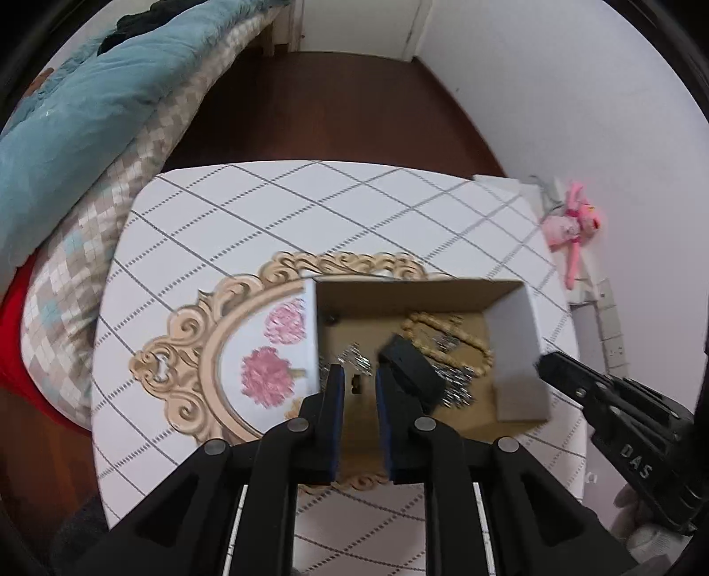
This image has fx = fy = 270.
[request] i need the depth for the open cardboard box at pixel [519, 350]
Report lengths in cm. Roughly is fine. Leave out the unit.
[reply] 20
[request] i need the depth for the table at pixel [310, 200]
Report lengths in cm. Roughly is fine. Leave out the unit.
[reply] 26
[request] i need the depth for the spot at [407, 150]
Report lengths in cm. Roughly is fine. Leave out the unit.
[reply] 97
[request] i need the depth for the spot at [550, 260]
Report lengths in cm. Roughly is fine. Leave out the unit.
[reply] 30
